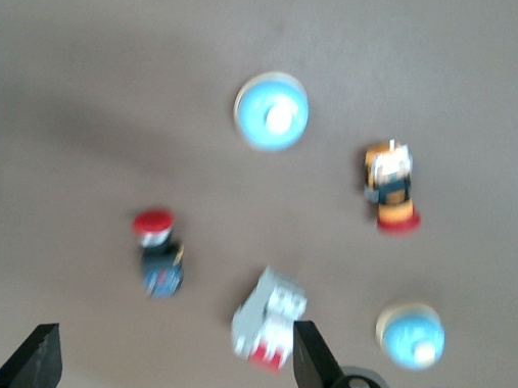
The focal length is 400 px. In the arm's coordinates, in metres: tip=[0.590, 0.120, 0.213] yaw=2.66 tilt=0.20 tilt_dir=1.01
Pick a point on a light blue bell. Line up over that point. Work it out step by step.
Light blue bell: at (273, 112)
Going straight down, the gripper lands at: (192, 177)
Offset right in the image: about 0.067 m
Offset up in the image: about 0.064 m
Image right, in the arm's axes = (cos(yaw), sin(yaw)) = (cos(2.66), sin(2.66)) = (-0.886, 0.463)
Image up, in the arm's axes = (-sin(yaw), cos(yaw)) = (-0.463, -0.886)
Move = offset right * image right + offset up * image up = 0.067 * (-0.886, 0.463) + 0.064 * (-0.463, -0.886) = (-0.089, -0.026) m
Goal = tip + move = (0.590, 0.120) + (-0.089, -0.026) = (0.501, 0.094) m
Distance to move = sqrt((-0.089)^2 + (-0.026)^2) = 0.093 m
Lined up before the move (within 0.02 m)? 0.093 >= 0.02, so no
